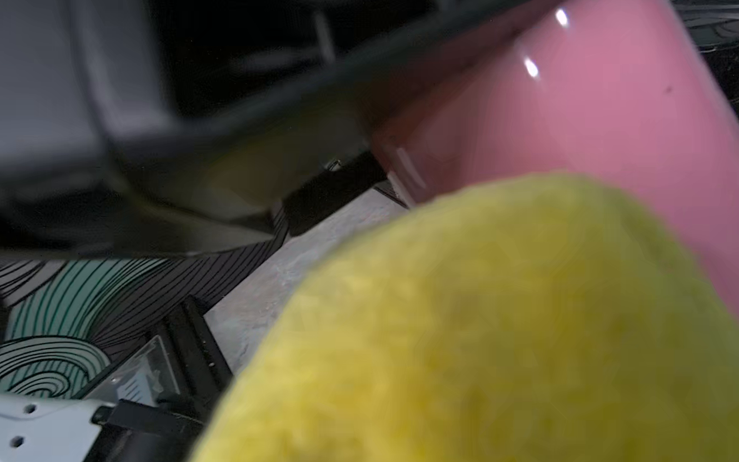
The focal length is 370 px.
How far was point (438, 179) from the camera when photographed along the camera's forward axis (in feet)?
0.227

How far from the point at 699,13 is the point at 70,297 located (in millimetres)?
666

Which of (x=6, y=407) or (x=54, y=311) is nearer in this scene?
(x=6, y=407)

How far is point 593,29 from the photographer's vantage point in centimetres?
5.9

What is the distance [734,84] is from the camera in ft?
0.567

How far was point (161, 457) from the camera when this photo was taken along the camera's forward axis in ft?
0.794

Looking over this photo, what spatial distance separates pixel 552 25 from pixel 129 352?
0.651m

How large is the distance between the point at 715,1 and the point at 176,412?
0.402 m

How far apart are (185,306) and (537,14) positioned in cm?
61.6

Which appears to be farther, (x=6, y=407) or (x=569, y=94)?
(x=6, y=407)

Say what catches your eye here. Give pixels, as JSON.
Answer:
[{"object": "cloth", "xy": [490, 383]}]

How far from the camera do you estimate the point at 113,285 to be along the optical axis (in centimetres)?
53.2

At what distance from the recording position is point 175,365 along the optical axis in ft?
1.641

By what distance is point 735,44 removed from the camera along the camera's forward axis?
0.163 meters

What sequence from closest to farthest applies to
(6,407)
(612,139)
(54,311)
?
(612,139) → (6,407) → (54,311)

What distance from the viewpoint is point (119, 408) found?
0.249 meters

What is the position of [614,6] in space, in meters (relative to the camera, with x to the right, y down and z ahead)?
(0.039, -0.034, 0.059)

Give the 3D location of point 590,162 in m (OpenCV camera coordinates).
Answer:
(0.037, -0.011, 0.061)
